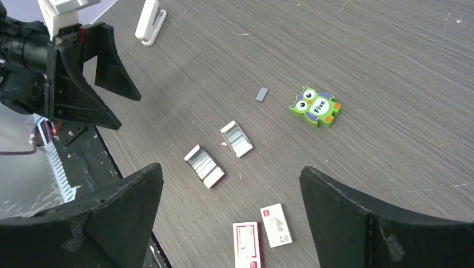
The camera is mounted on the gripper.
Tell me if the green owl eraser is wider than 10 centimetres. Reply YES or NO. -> NO
